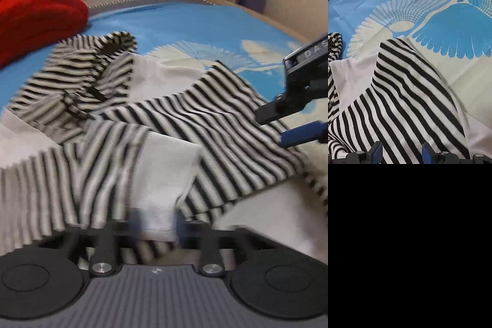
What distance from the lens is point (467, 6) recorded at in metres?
0.263

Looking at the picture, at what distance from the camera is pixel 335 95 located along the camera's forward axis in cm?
30.6

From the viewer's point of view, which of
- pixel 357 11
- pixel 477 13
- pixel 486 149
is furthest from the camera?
pixel 357 11

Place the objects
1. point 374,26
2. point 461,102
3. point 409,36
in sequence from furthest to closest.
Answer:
1. point 374,26
2. point 409,36
3. point 461,102

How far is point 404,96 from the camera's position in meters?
0.227

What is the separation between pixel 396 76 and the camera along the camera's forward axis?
0.244 meters

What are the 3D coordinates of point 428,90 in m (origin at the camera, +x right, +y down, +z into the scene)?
(0.024, 0.012, 0.212)

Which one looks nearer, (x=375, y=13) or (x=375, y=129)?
(x=375, y=129)

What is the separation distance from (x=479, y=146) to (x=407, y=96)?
0.389 feet

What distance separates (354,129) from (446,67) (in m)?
0.174

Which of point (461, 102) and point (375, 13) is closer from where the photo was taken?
point (461, 102)

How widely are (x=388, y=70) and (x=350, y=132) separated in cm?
12.0

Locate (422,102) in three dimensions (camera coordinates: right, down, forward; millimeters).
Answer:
(17, 27, 210)

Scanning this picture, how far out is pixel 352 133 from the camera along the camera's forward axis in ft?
0.778

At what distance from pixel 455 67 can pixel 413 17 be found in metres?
0.155

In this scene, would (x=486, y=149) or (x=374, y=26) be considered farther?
(x=374, y=26)

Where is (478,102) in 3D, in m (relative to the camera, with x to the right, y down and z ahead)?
(0.088, 0.024, 0.187)

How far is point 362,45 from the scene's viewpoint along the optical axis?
349 millimetres

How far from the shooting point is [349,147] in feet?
0.745

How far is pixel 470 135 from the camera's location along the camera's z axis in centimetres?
16.2

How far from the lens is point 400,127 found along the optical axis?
0.210 metres

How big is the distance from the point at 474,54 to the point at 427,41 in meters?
0.086

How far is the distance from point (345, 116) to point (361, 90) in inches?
2.13
